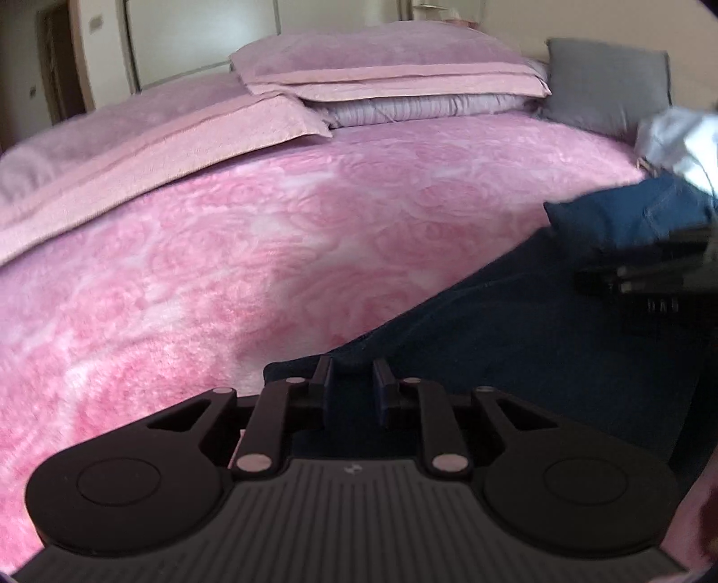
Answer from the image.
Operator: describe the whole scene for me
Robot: A bed with a pink patterned sheet has pink and mauve pillows along the far side and a grey cushion near the back corner. A black gripper in the foreground is at a dark blue piece of fabric lying on the bed. Part of another black gripper shows at the right edge, with something white and crumpled behind it.
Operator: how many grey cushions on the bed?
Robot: just one
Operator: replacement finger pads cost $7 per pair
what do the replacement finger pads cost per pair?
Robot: $7
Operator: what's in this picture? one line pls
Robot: A black robot gripper at a dark blue piece of fabric on a bed with a pink patterned sheet and pillows.
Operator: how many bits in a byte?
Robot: 8 bits
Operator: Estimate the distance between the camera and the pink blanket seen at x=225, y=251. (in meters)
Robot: 0.294 m
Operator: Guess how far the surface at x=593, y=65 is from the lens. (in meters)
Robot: 0.554 m
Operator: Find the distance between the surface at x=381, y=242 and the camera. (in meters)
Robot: 0.294 m
